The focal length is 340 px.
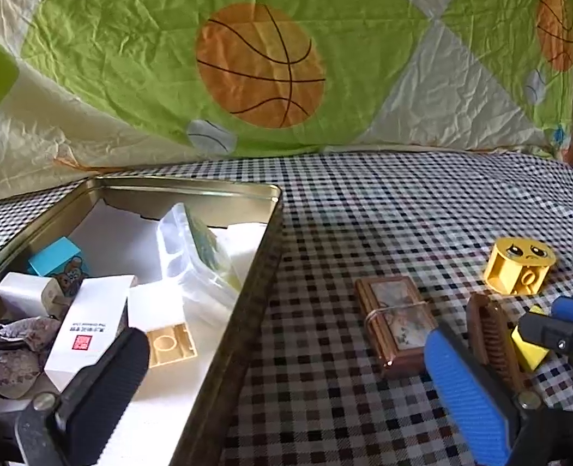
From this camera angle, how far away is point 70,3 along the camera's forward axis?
25.2 cm

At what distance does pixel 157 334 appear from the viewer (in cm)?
15.7

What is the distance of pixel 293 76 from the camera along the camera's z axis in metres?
0.37

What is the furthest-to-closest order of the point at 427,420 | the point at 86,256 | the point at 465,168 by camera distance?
the point at 465,168
the point at 86,256
the point at 427,420

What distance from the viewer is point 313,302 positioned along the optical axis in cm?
22.3

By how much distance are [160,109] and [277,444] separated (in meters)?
0.37

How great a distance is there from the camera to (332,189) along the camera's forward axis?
1.202ft

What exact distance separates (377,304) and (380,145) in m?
0.32

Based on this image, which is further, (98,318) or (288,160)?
(288,160)

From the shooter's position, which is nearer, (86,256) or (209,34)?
(86,256)

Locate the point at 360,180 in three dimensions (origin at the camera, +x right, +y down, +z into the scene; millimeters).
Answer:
(88, -63, 388)

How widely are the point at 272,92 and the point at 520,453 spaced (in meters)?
0.40

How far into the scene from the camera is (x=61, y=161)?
37.4cm

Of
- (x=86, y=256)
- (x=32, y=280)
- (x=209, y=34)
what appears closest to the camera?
(x=32, y=280)

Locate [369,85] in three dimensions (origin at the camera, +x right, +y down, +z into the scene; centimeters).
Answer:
(10.8, -19.0, 39.3)

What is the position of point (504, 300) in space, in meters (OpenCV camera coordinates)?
(0.168, 0.052, 0.214)

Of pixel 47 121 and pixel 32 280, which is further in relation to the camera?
pixel 47 121

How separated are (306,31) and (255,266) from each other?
0.30 m

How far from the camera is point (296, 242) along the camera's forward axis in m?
0.28

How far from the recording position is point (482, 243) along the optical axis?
0.28 m

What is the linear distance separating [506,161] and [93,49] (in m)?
0.61

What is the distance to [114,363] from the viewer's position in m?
0.08

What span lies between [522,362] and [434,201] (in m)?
0.22
